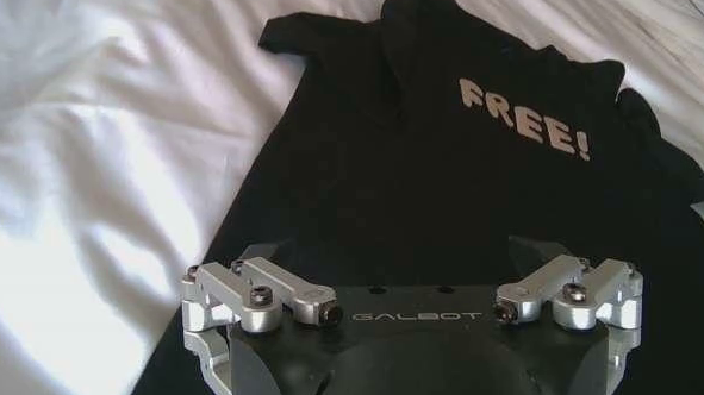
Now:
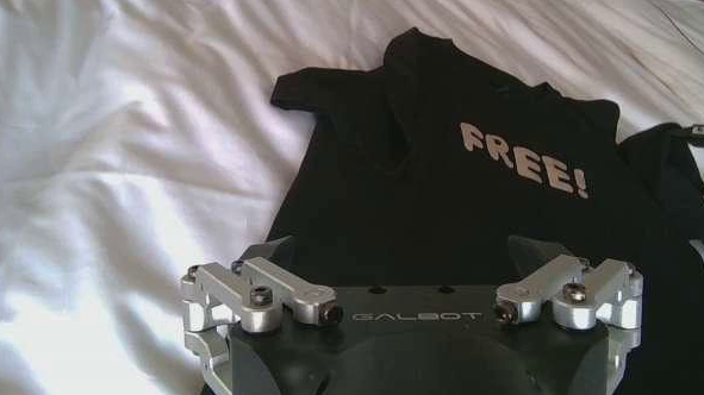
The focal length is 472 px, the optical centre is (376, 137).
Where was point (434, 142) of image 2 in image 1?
[430, 94]
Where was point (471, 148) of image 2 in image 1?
[469, 104]
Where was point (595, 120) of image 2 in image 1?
[599, 83]
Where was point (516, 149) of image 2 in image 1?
[517, 108]
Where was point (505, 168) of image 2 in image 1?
[505, 126]
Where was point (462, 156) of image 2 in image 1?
[460, 111]
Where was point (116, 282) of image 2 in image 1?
[82, 212]
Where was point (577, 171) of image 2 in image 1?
[579, 134]
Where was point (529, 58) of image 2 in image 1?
[534, 22]
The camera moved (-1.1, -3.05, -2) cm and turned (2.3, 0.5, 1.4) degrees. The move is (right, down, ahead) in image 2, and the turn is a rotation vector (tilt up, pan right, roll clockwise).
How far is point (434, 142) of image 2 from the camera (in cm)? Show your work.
In image 1: (430, 94)
Lens distortion: small
With the camera's turn undone = (430, 94) rotated by (-2.3, -0.5, -1.4) degrees = (425, 112)
Parallax in y = 112 − 142 = -30 px
Pixels from centre = 112 − 137 = -25 px
Depth = (focal length × move down − pixels from centre × move ahead) / parallax = (472 × (-3.05) − (-25) × (-2)) / (-30) = (-1439.6 − 50) / (-30) = -1489.6 / (-30) = 49.7 cm
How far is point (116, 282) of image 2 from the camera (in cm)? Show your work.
In image 1: (82, 212)
Lens distortion: small
With the camera's turn undone = (82, 212) rotated by (-2.3, -0.5, -1.4) degrees = (76, 239)
Parallax in y = 239 − 282 = -43 px
Pixels from centre = 239 − 137 = 102 px
Depth = (focal length × move down − pixels from centre × move ahead) / parallax = (472 × (-3.05) − 102 × (-2)) / (-43) = (-1439.6 − (-204)) / (-43) = -1235.6 / (-43) = 28.7 cm
